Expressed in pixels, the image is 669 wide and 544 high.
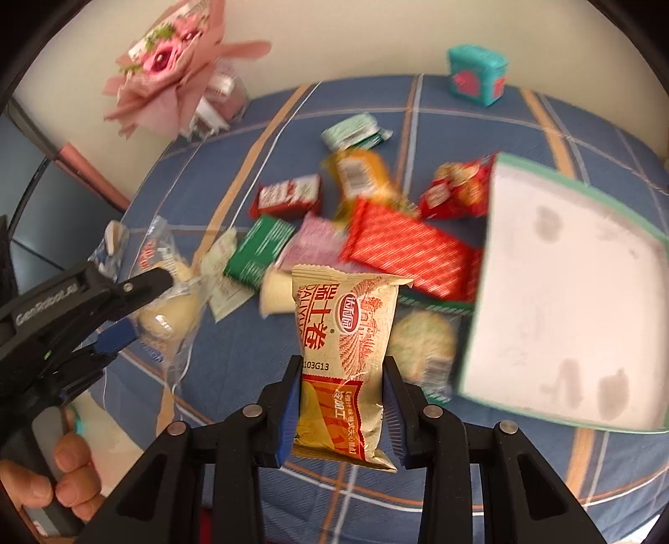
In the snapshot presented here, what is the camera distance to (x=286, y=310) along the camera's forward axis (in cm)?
22.2

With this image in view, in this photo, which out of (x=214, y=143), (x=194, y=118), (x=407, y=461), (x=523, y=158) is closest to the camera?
(x=407, y=461)

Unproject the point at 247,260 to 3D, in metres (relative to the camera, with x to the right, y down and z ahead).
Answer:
(-0.086, -0.032, 0.230)

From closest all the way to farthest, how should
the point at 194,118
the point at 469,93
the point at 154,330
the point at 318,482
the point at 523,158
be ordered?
the point at 154,330 < the point at 318,482 < the point at 523,158 < the point at 469,93 < the point at 194,118

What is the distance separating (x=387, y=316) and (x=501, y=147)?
11.16 inches

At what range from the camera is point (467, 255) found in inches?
7.99

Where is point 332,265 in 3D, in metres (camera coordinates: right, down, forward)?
(-0.005, -0.023, 0.206)

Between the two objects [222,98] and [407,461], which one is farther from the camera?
[222,98]

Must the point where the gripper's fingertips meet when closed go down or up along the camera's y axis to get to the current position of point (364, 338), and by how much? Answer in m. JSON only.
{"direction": "up", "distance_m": 0.019}

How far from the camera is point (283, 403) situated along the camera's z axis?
0.080 meters

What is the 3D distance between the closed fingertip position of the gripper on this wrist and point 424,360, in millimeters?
73

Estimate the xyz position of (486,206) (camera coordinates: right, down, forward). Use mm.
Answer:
(120, -72, 176)

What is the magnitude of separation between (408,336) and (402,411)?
3.98 inches

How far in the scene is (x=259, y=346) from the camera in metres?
0.236

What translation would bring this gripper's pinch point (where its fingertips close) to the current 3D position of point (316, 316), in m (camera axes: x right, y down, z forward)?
(-0.010, -0.027, -0.024)

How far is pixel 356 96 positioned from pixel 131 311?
423mm

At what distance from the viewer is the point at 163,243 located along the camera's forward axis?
0.482 feet

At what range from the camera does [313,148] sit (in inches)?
12.00

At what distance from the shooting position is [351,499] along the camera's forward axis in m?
0.164

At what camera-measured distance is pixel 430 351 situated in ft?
0.561

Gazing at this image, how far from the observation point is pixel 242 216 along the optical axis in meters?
0.300

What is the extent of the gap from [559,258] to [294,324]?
26.3 centimetres

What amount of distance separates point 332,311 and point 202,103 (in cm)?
48.2

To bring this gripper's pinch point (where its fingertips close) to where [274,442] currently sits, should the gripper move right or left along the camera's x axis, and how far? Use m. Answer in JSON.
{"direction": "left", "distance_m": 0.020}

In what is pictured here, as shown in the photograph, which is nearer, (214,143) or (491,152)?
(491,152)

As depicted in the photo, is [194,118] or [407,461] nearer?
[407,461]

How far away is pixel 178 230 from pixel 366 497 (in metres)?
0.423
